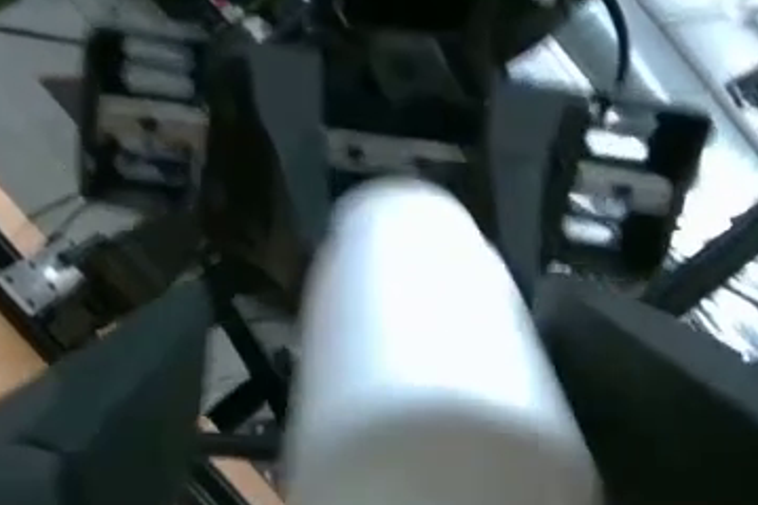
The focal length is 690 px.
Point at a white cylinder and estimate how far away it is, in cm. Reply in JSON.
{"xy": [440, 463], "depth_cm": 8.2}
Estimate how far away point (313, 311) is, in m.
0.111
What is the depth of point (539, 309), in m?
0.108
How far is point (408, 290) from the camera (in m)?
0.102
